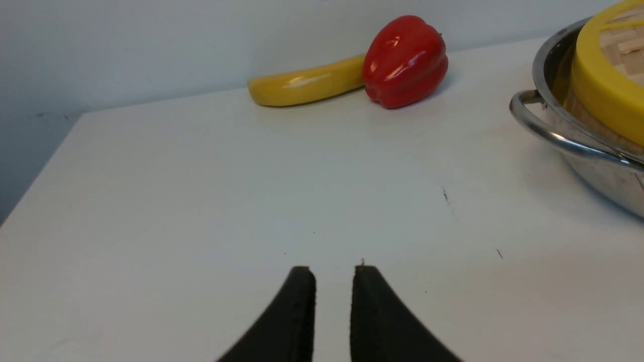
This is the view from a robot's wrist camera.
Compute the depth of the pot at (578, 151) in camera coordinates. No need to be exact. The depth of the pot at (578, 151) is 26 cm.
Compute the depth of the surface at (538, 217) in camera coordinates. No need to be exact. The depth of the surface at (538, 217) is 32 cm.
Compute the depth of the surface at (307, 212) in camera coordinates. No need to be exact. The depth of the surface at (307, 212) is 36 cm.
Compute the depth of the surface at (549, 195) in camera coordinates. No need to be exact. The depth of the surface at (549, 195) is 34 cm.
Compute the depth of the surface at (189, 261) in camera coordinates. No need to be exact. The depth of the surface at (189, 261) is 34 cm.
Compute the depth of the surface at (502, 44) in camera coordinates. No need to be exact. The depth of the surface at (502, 44) is 55 cm.
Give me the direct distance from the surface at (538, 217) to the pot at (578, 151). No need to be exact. Taking depth into account, the surface at (538, 217) and the pot at (578, 151) are 8 cm apart.
